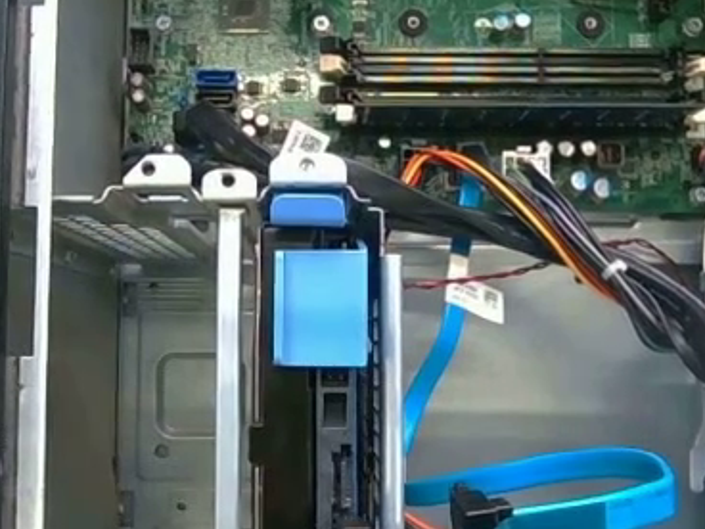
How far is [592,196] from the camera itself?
316 mm

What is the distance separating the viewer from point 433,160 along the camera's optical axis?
0.287 m

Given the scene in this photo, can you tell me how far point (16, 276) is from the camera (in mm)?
155

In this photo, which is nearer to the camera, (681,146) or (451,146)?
(451,146)

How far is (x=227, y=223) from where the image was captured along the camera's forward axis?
17.3 cm

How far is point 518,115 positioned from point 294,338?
169 millimetres

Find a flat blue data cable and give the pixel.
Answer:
[571,526]

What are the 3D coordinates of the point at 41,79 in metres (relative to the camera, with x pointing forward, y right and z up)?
(0.161, -0.067, 0.040)

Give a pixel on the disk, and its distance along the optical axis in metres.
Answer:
(343,443), 0.172 metres

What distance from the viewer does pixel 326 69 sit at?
300 millimetres

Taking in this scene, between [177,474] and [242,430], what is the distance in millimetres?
157

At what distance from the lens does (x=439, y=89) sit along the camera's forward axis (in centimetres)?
31.5

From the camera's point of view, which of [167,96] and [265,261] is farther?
[167,96]

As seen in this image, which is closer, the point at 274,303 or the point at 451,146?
the point at 274,303

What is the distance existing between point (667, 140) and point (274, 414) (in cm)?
23.1

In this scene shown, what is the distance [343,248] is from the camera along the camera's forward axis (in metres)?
0.179

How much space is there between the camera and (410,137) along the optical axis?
31.4 cm

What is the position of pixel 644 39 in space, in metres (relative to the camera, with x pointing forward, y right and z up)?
(0.328, 0.123, 0.095)

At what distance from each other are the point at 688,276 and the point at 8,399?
0.886ft
